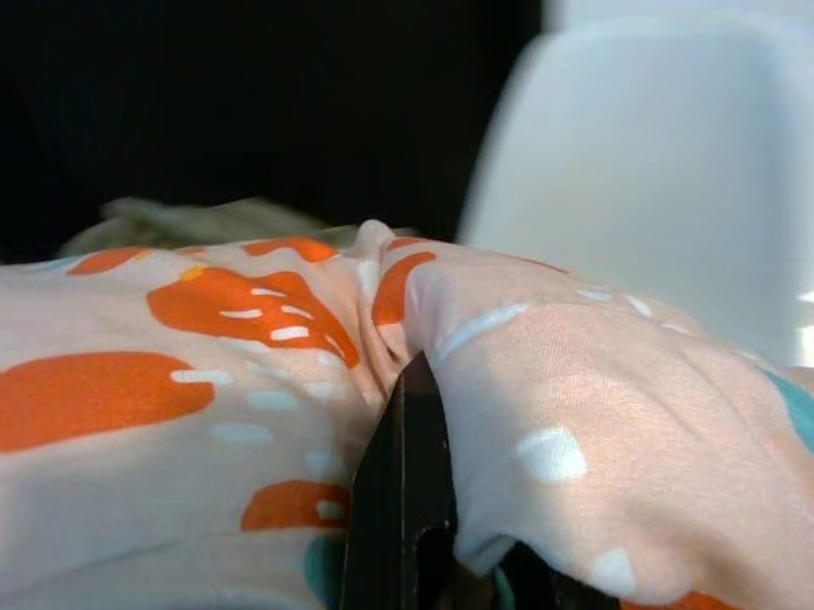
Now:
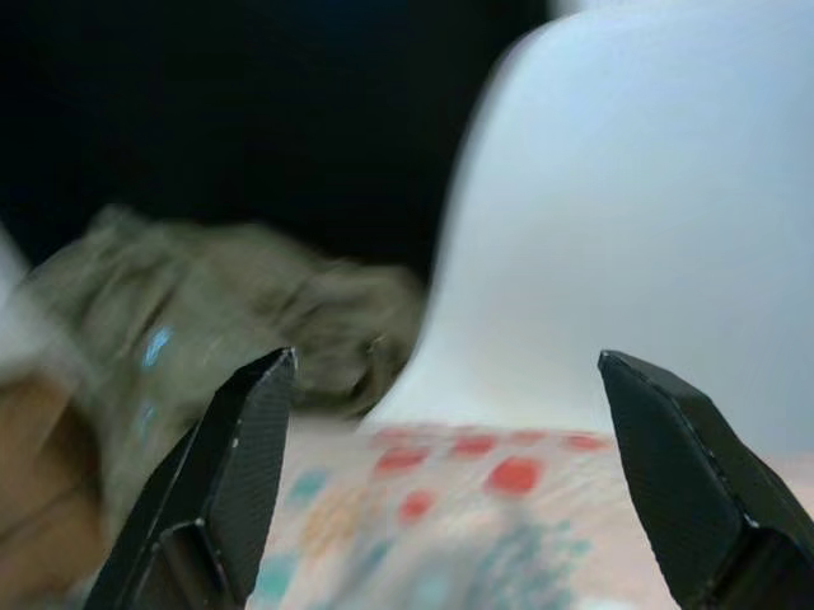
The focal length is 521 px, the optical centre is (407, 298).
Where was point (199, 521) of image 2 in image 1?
on the gripper
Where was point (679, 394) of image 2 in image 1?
on the gripper
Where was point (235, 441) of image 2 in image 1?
on the gripper
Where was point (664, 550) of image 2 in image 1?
on the gripper
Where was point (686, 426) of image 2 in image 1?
on the gripper
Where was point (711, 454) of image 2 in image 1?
on the gripper
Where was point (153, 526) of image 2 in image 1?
on the gripper
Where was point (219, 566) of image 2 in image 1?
on the gripper
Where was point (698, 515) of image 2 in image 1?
on the gripper
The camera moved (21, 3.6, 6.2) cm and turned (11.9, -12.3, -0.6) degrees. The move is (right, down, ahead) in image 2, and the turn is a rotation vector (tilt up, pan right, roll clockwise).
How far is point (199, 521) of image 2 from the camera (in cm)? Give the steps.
In image 1: it moves with the camera, so can't triangulate
Depth ~ 6.8 cm
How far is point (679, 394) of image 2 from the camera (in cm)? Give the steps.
In image 1: it moves with the camera, so can't triangulate
Depth ~ 8.7 cm
